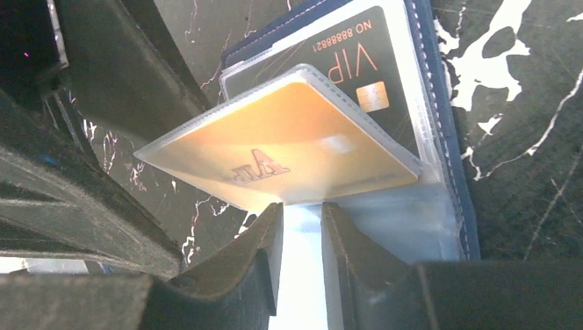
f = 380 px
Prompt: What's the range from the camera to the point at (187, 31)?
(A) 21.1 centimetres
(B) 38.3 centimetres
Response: (A)

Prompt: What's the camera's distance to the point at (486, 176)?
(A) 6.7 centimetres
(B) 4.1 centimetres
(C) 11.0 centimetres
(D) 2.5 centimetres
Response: (C)

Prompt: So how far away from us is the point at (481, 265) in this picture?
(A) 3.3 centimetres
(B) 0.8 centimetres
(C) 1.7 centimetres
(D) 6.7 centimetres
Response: (A)

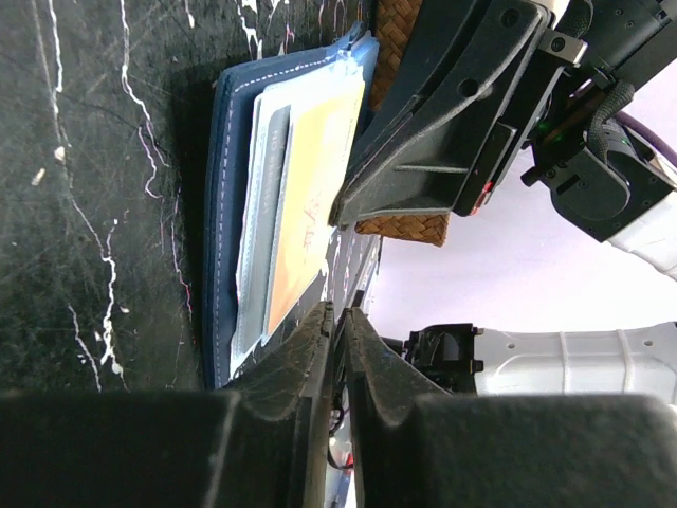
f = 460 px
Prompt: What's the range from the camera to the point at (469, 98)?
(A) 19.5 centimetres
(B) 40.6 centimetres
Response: (A)

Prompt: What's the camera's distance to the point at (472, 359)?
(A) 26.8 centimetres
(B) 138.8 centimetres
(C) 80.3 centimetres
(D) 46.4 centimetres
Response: (D)

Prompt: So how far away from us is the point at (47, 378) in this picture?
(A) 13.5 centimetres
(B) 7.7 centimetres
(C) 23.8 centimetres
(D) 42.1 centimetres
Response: (B)

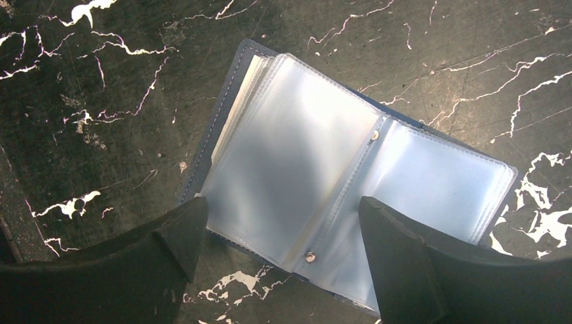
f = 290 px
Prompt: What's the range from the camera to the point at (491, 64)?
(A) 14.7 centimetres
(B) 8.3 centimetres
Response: (A)

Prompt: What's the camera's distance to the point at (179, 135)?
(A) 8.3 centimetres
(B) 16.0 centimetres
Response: (B)

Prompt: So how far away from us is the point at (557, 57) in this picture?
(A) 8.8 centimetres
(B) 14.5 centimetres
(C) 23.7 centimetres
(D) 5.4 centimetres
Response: (B)

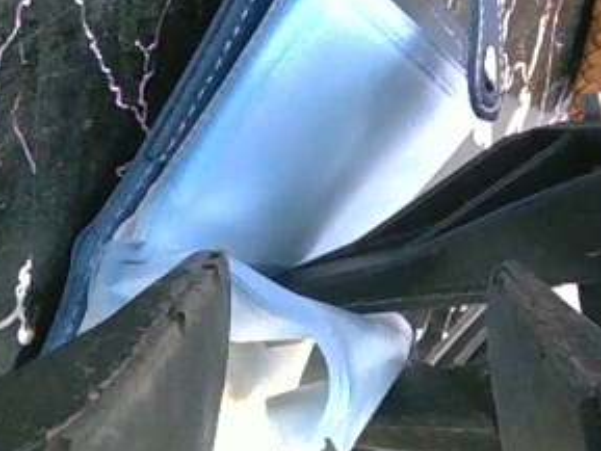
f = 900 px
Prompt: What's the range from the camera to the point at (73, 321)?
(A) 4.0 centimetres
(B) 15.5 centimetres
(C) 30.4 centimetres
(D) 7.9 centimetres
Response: (B)

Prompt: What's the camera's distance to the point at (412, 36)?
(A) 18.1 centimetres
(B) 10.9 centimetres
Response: (A)

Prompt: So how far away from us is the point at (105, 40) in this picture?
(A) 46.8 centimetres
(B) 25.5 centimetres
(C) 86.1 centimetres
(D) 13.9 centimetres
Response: (D)

